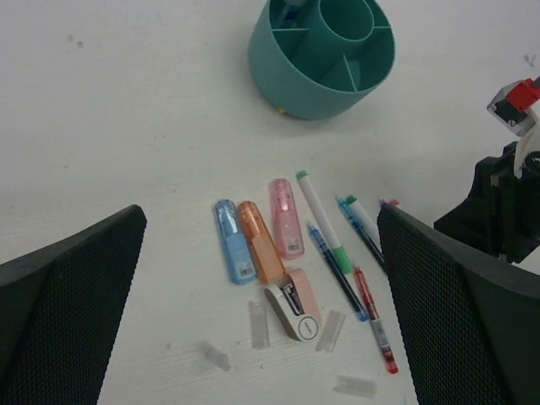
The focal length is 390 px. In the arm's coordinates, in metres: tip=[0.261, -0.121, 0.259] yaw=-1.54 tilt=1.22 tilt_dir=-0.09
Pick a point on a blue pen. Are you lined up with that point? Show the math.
Blue pen: pixel (315, 234)
Spot straight below the gripper: (180, 281)
Offset right in the picture: about 0.139 m
Offset up in the picture: about 0.054 m
Picture right, in the arm's axes = (cos(yaw), sin(yaw)) = (cos(-1.54), sin(-1.54)) = (0.031, -1.000)
Picture up, in the arm's axes = (-sin(yaw), cos(yaw)) = (1.000, 0.031)
Move = offset right * picture right + offset up * picture up = 0.139 * (0.031, -1.000) + 0.054 * (1.000, 0.031) = (0.058, -0.137) m
New position = tip + move = (0.261, -0.121) + (0.058, -0.137) = (0.319, -0.258) m
Distance to move = sqrt(0.058^2 + (-0.137)^2) = 0.149 m
Lined up (within 0.02 m)? 0.149 >= 0.02, so no
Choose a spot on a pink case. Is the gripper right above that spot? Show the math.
Pink case: pixel (290, 245)
Spot straight below the gripper: (180, 281)
Offset right in the picture: about 0.106 m
Offset up in the picture: about 0.039 m
Picture right, in the arm's axes = (cos(yaw), sin(yaw)) = (cos(-1.54), sin(-1.54)) = (0.031, -1.000)
Picture up, in the arm's axes = (-sin(yaw), cos(yaw)) = (1.000, 0.031)
Move = offset right * picture right + offset up * picture up = 0.106 * (0.031, -1.000) + 0.039 * (1.000, 0.031) = (0.042, -0.105) m
New position = tip + move = (0.261, -0.121) + (0.042, -0.105) = (0.303, -0.226) m
Distance to move = sqrt(0.042^2 + (-0.105)^2) = 0.113 m
Lined up (within 0.02 m)? 0.113 >= 0.02, so no
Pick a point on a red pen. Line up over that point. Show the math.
Red pen: pixel (377, 327)
Spot straight below the gripper: (180, 281)
Offset right in the picture: about 0.212 m
Offset up in the picture: about -0.043 m
Picture right, in the arm's axes = (cos(yaw), sin(yaw)) = (cos(-1.54), sin(-1.54)) = (0.031, -1.000)
Picture up, in the arm's axes = (-sin(yaw), cos(yaw)) = (1.000, 0.031)
Move = offset right * picture right + offset up * picture up = 0.212 * (0.031, -1.000) + (-0.043) * (1.000, 0.031) = (-0.036, -0.213) m
New position = tip + move = (0.261, -0.121) + (-0.036, -0.213) = (0.225, -0.334) m
Distance to move = sqrt((-0.036)^2 + (-0.213)^2) = 0.216 m
Lined up already (within 0.02 m)? 0.216 >= 0.02, so no
